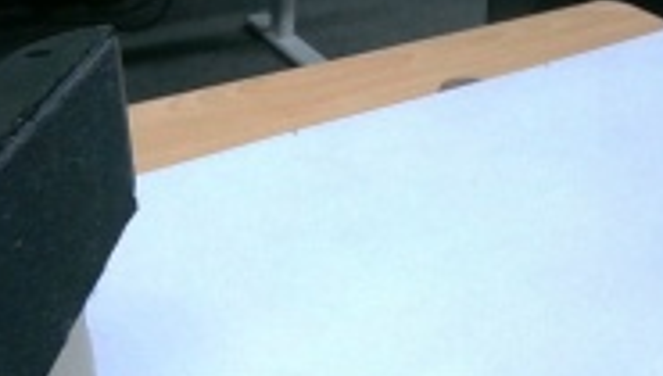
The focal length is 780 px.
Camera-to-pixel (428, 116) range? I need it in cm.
46 cm.
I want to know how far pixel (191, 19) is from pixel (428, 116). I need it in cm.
176 cm.
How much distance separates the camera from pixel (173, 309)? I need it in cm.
32 cm.
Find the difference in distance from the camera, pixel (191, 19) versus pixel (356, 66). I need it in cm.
156 cm.
